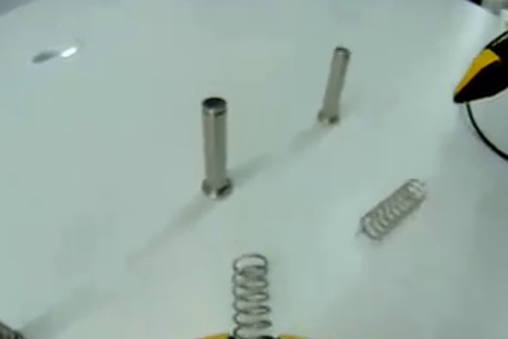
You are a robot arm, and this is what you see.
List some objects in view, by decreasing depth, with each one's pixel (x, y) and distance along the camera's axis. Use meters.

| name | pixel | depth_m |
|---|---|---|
| metal pin | [328, 112] | 0.229 |
| metal pin | [216, 182] | 0.173 |

